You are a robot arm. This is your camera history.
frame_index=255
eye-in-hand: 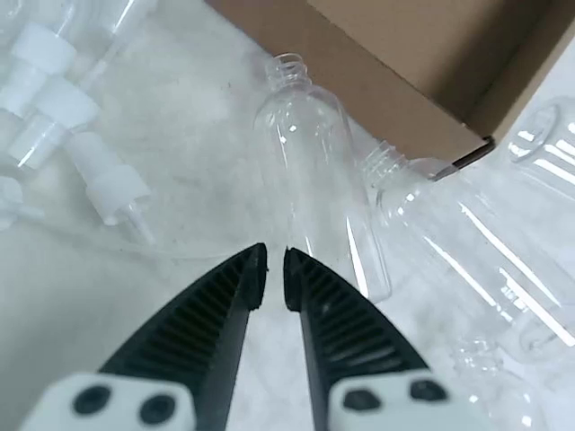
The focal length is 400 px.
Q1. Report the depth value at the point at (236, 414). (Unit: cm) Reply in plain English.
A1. I'd estimate 17.7 cm.

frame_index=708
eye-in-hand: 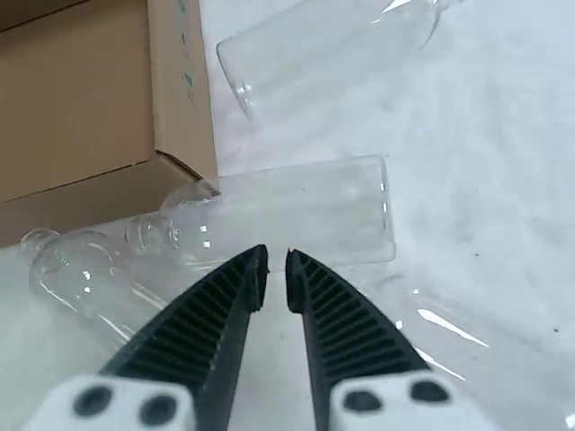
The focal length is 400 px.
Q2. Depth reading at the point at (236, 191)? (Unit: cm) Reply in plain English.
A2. It's roughly 22.2 cm from the lens.

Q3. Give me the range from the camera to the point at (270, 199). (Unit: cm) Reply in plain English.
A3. Close to 21.8 cm.

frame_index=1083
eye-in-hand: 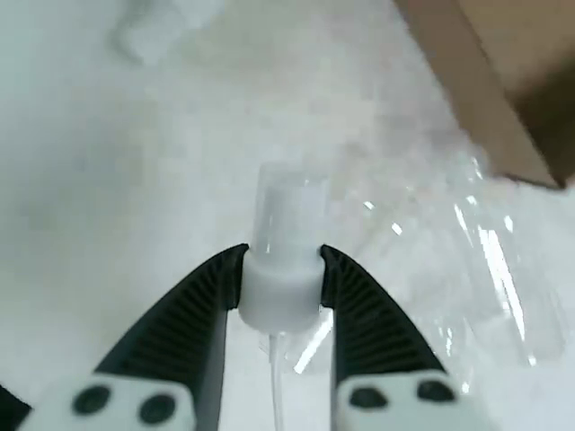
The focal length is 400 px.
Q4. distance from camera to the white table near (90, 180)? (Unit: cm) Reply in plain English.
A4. That's 19.1 cm.

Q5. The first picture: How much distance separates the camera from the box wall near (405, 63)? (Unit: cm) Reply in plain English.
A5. Roughly 24.3 cm from the viewpoint.

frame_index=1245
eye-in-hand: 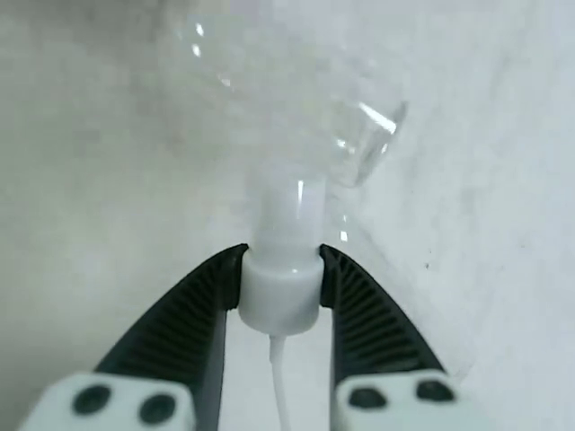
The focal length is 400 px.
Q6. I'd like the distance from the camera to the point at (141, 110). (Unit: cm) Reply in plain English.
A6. Estimated at 17.0 cm.

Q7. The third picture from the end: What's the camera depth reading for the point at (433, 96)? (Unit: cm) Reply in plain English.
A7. Somewhere near 22.5 cm.

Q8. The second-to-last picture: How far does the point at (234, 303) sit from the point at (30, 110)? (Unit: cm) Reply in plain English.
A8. The distance is about 13.7 cm.

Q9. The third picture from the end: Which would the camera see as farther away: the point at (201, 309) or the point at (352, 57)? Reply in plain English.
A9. My answer is the point at (352, 57).

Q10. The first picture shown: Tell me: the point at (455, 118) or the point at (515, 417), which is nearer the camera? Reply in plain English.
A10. It's the point at (455, 118).

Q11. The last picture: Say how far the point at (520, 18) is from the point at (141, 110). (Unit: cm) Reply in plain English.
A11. Roughly 16.9 cm in a straight line.

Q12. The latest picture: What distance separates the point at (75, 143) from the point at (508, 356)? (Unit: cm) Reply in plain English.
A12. 22.1 cm

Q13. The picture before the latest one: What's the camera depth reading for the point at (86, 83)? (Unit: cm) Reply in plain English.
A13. I'd estimate 17.9 cm.

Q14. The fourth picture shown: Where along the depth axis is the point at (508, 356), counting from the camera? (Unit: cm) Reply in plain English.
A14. I'd say 19.8 cm.

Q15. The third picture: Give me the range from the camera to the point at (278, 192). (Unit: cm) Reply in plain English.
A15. It's roughly 12.1 cm from the lens.

